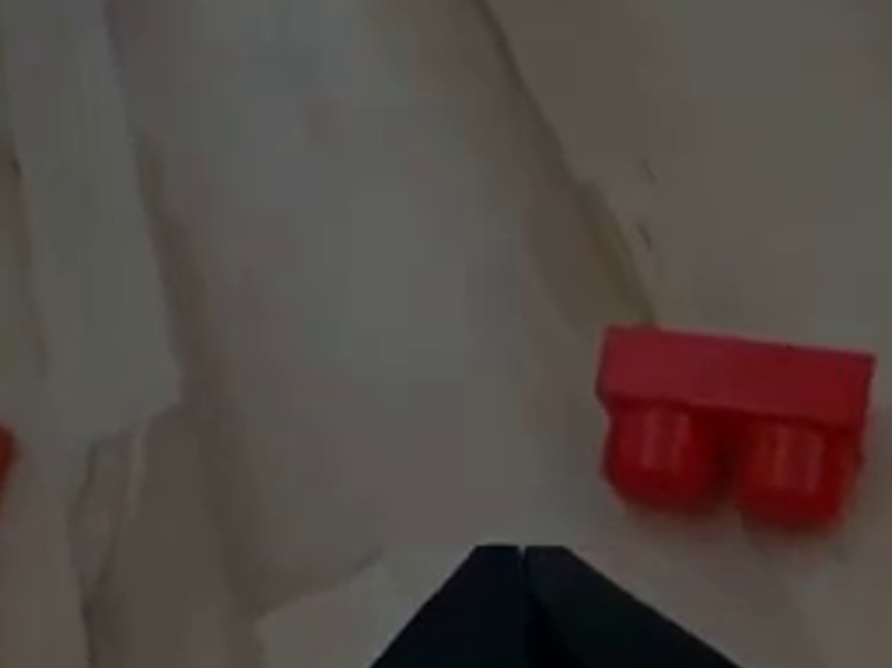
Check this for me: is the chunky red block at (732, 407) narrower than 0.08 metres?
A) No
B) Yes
B
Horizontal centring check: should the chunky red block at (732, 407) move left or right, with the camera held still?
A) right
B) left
B
